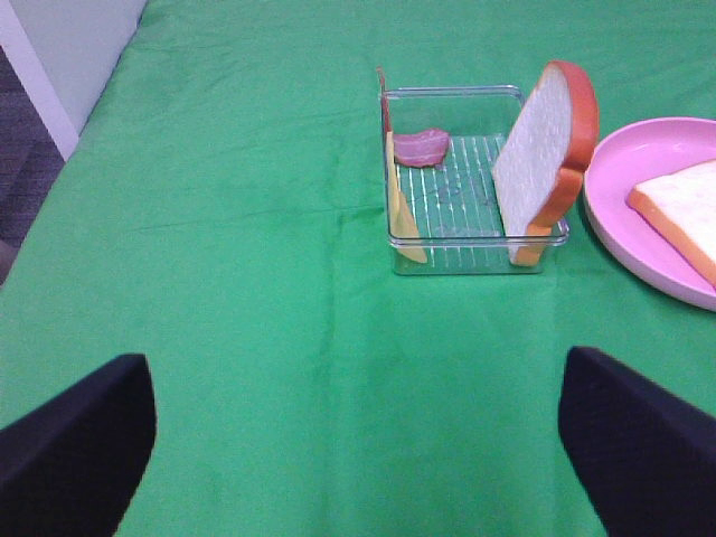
Robot, how far are your fingertips from the bread slice located at (545, 156)? about 323 mm
